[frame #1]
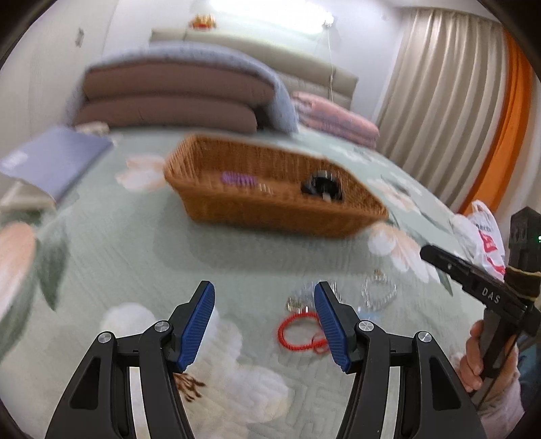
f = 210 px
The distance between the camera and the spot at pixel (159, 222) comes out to 9 inches.
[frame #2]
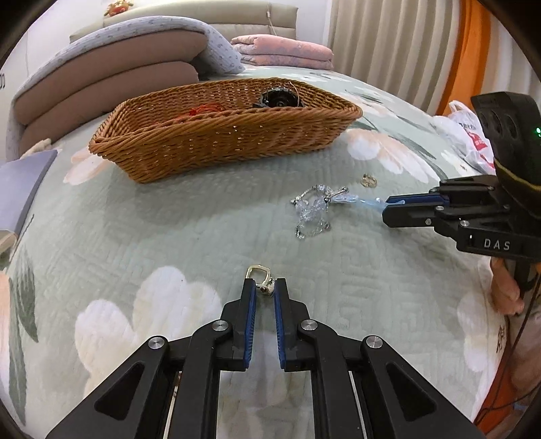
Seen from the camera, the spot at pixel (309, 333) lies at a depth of 3 inches.
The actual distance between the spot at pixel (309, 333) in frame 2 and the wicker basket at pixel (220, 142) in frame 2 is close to 6 inches.
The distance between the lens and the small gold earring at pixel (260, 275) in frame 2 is 5 inches.
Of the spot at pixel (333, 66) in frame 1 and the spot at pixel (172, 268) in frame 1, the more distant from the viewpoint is the spot at pixel (333, 66) in frame 1.
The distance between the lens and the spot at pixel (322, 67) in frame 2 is 45 inches.
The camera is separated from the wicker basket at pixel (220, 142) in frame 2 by 7 inches.
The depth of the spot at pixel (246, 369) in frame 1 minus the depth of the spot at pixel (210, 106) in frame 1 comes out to -17 inches.
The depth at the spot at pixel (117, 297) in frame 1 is 5 inches.
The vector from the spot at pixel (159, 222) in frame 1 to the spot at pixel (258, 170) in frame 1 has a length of 8 inches.
